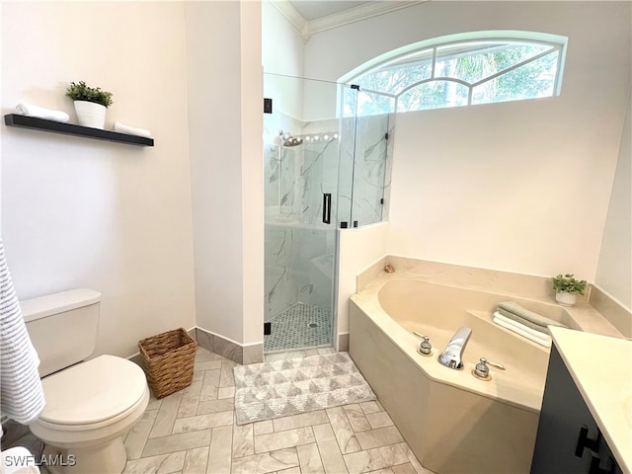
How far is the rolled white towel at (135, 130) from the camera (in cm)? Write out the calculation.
Endpoints: (113, 125), (152, 136)
Real span ≈ 24.2 cm
Apparent span = √((152 − 113)² + (136 − 125)²) = 41 px
Focal length ≈ 280 px
Distance = focal length × real span / apparent span = 280 × 24.2 / 41 = 165.3 cm
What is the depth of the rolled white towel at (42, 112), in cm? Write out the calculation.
Endpoints: (15, 108), (70, 118)
Real span ≈ 25.3 cm
Apparent span = √((70 − 15)² + (118 − 108)²) = 56 px
Distance = focal length × real span / apparent span = 280 × 25.3 / 56 = 126.5 cm
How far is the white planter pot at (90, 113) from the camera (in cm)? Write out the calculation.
Endpoints: (75, 111), (106, 111)
Real span ≈ 16.8 cm
Apparent span = 106 − 75 = 31 px
Distance = focal length × real span / apparent span = 280 × 16.8 / 31 = 151.7 cm
